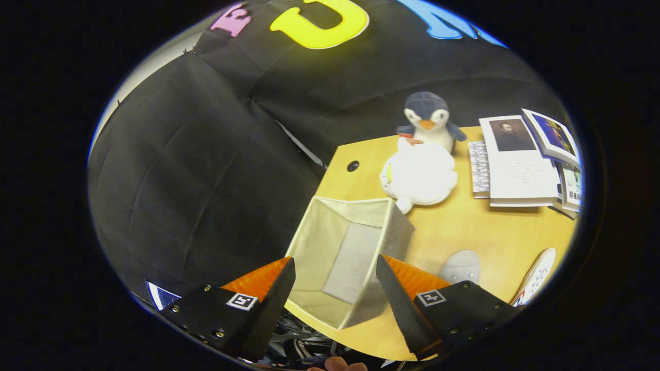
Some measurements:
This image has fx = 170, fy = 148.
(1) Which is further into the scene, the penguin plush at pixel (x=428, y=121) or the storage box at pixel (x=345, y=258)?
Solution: storage box
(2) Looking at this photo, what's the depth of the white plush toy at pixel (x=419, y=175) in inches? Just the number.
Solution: 12.2
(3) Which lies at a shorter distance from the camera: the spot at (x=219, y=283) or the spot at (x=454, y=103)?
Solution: spot at (x=454, y=103)
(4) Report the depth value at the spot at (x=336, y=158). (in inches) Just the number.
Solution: 30.2
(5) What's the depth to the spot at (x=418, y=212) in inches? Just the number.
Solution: 14.5
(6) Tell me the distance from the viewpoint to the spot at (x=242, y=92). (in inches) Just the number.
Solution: 29.2
